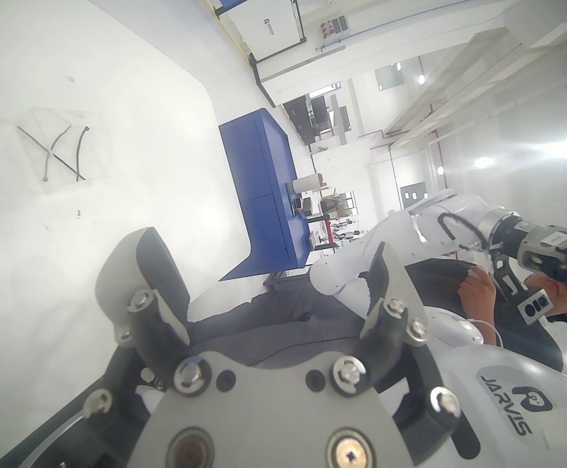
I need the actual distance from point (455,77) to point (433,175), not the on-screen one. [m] roughly 2.614 m
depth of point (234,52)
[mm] Estimated at 3349 mm.
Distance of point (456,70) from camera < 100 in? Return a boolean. false
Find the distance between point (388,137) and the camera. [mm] Roughly 6628 mm from the viewpoint.
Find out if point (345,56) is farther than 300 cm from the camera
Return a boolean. true
